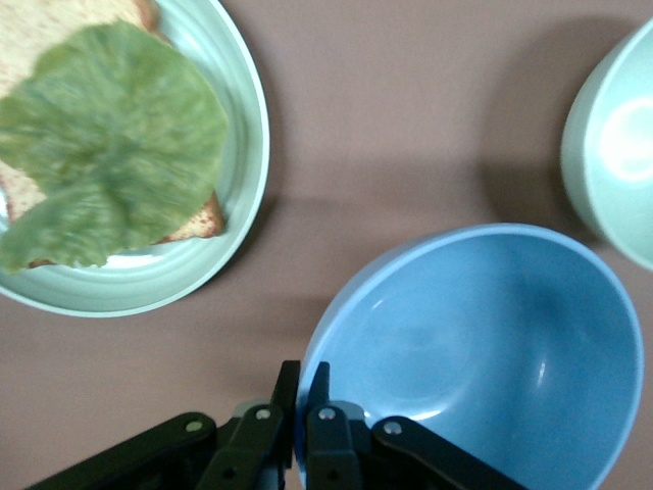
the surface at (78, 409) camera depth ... 27 cm
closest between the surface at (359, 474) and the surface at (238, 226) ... the surface at (359, 474)
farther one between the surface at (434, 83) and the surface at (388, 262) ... the surface at (434, 83)
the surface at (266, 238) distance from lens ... 24 cm
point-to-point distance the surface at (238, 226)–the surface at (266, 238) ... 3 cm
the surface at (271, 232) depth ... 24 cm
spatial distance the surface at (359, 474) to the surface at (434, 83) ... 21 cm
